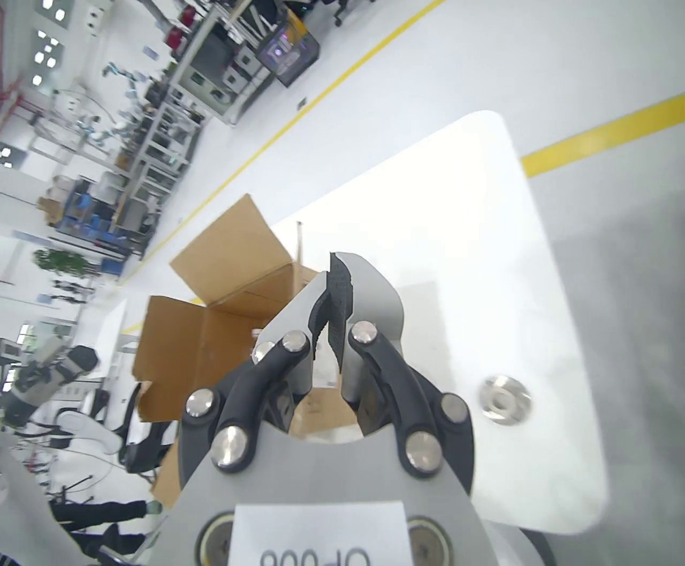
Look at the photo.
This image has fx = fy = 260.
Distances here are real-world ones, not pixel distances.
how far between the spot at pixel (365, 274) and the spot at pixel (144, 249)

571.5 cm

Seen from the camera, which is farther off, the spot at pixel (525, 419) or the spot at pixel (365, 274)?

the spot at pixel (525, 419)

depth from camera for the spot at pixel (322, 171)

176.9 cm

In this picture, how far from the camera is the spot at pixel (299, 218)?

71.2 cm

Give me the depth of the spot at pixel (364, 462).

5.5 cm

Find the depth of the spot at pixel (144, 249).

461.7 cm

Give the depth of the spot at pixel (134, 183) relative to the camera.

433.8 cm

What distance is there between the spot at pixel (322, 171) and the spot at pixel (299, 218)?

118.9 cm

